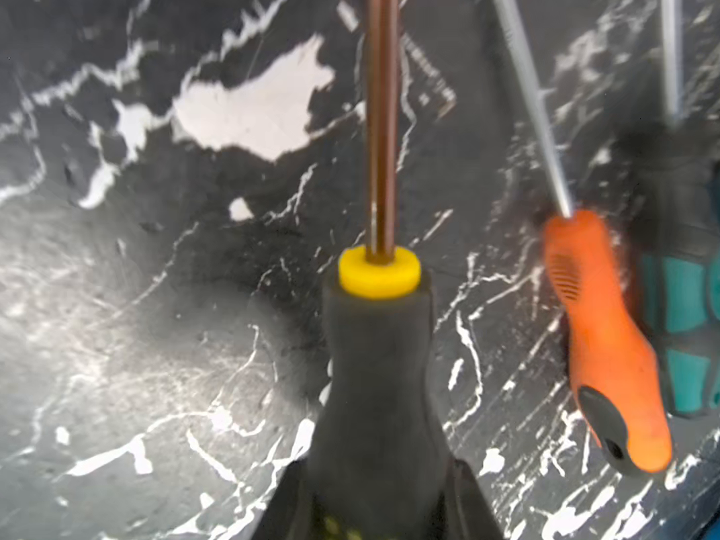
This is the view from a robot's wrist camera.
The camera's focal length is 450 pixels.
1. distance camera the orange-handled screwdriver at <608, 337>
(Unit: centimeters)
15 cm
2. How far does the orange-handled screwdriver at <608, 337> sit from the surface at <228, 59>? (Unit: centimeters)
14 cm
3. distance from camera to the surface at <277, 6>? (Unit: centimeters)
11 cm
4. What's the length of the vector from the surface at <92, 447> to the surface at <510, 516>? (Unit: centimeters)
16 cm
